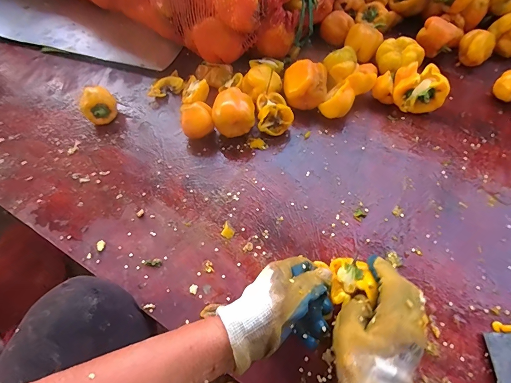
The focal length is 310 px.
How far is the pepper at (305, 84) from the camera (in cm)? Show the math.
Endpoints: (306, 58), (306, 110)
Physical size ≈ 9.0 cm
Size in pixels = 110 - 58 = 52 px
Distance from the camera = focal length · physical size / size in pixels = 310 · 9.0 / 52 = 53.7 cm
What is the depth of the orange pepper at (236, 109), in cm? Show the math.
Endpoints: (233, 87), (233, 137)
Physical size ≈ 8.4 cm
Size in pixels = 137 - 87 = 50 px
Distance from the camera = focal length · physical size / size in pixels = 310 · 8.4 / 50 = 52.1 cm
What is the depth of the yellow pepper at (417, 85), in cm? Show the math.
Endpoints: (392, 90), (450, 89)
Physical size ≈ 9.8 cm
Size in pixels = √((450 - 392)² + (90 - 89)²) = 58 px
Distance from the camera = focal length · physical size / size in pixels = 310 · 9.8 / 58 = 52.4 cm
